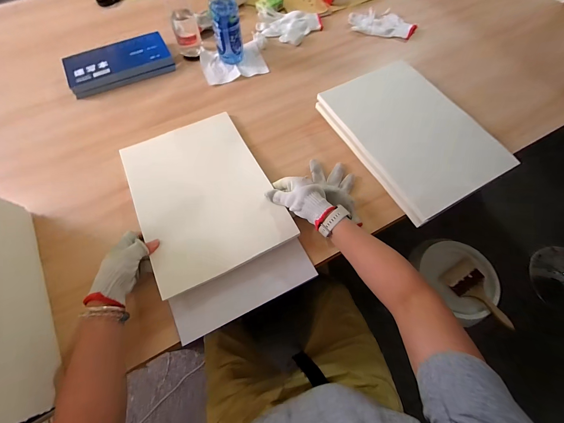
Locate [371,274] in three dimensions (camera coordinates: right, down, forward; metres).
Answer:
(0.144, 0.101, 0.421)

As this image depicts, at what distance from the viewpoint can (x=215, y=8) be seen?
0.62 meters

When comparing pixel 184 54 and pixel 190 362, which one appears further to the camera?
pixel 190 362

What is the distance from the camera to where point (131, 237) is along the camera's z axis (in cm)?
46.3

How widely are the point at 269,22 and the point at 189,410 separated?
140.7cm

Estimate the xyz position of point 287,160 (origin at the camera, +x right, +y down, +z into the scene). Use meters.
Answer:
(0.013, -0.117, 0.604)

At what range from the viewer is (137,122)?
0.67m

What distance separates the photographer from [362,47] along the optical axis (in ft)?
2.56

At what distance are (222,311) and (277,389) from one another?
23.5cm

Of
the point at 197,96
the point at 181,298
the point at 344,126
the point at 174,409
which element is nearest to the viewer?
the point at 181,298

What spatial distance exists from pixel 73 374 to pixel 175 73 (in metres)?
0.69

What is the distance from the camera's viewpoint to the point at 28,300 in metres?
0.42

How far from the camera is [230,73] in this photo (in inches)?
28.01

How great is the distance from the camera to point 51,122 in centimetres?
65.8

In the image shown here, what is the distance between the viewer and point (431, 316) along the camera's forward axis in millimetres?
354

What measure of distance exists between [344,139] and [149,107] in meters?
0.50

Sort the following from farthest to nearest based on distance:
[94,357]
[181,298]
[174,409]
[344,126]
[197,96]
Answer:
[174,409] → [197,96] → [344,126] → [181,298] → [94,357]

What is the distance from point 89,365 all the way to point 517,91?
1.10 m

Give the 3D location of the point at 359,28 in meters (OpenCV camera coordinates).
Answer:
(0.236, -0.558, 0.798)

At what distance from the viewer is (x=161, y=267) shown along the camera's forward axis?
458mm

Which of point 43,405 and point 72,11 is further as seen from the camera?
point 72,11

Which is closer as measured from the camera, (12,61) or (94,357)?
(94,357)

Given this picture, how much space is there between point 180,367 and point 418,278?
1089 mm
